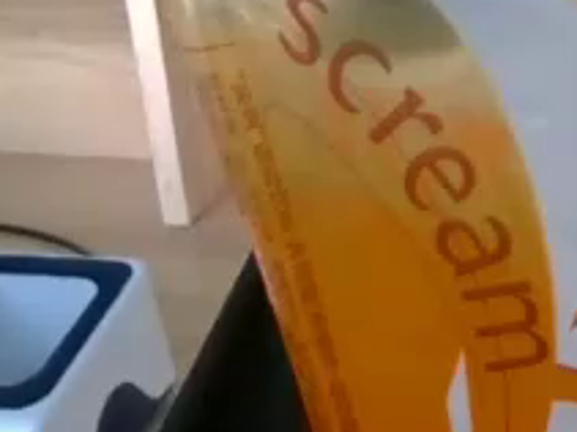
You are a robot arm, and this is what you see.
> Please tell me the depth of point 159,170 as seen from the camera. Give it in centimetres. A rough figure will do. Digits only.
57
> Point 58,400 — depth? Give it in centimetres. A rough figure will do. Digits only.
32
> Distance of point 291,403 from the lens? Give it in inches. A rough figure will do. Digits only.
4
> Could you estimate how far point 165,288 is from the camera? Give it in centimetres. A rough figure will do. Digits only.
51
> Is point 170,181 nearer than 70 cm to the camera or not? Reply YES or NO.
YES.
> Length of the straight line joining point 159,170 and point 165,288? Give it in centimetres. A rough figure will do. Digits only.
9
